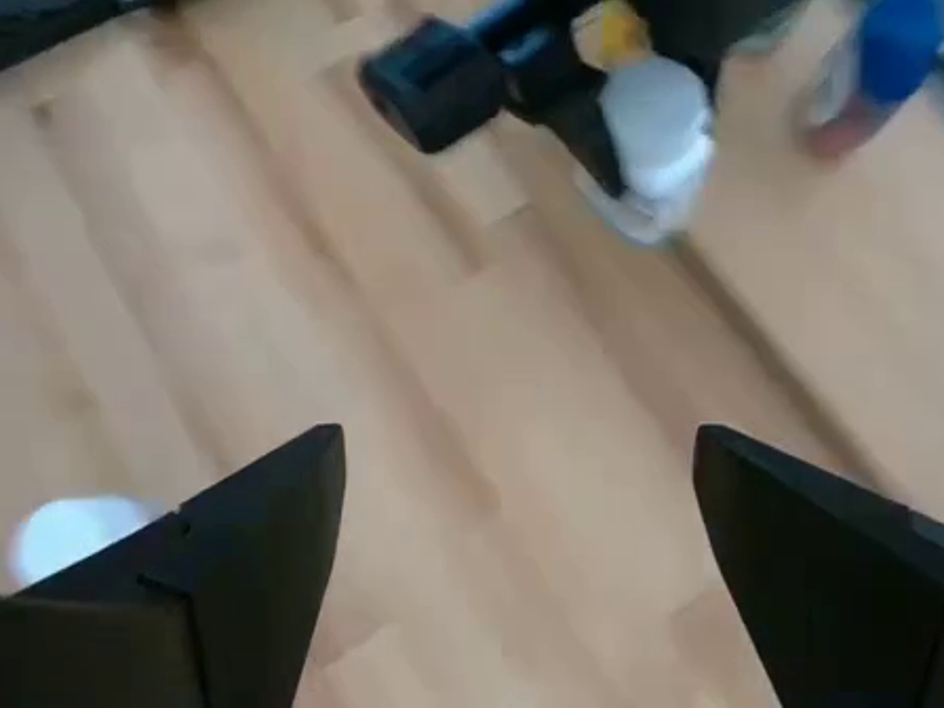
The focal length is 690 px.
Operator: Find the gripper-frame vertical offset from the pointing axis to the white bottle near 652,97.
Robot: Move 4.8 centimetres up.
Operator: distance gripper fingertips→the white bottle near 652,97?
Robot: Looks like 19.3 centimetres.
